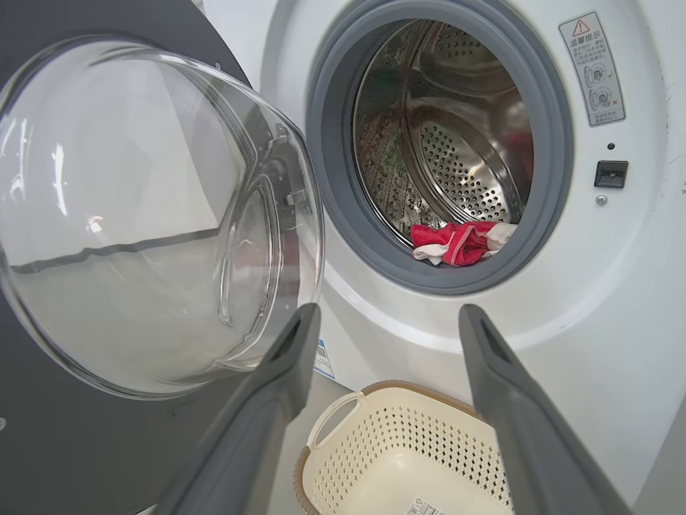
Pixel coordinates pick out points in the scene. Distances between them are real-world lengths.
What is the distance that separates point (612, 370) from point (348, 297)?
0.357 meters

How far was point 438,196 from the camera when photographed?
2.457 ft

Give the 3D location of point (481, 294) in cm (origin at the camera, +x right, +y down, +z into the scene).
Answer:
(16.5, 4.4, 40.6)

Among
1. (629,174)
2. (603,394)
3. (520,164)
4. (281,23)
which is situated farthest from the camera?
(520,164)

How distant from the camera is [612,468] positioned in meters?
0.354

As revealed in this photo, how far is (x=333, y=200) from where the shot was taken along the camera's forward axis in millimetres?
505

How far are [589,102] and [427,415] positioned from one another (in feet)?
1.488

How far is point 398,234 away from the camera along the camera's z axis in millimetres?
552

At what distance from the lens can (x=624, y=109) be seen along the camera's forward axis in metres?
0.239

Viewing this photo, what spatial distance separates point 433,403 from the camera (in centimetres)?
50.3

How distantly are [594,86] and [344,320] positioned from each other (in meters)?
0.461

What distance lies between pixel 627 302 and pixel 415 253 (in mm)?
273

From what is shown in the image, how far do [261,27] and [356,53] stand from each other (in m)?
0.126

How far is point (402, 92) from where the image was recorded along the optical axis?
665mm

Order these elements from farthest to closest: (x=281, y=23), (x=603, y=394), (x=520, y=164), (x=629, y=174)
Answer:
(x=520, y=164) > (x=281, y=23) > (x=603, y=394) > (x=629, y=174)

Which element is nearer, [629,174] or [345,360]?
[629,174]

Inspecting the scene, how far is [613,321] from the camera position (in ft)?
0.959

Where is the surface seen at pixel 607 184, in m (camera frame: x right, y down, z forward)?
(0.220, -0.061, 0.267)

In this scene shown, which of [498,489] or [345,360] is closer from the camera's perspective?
[498,489]

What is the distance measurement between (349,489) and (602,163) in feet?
1.776

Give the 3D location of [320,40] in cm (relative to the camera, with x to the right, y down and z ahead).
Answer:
(-2.7, -25.1, 40.1)

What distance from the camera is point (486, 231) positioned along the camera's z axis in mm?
465

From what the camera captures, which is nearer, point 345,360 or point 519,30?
point 519,30
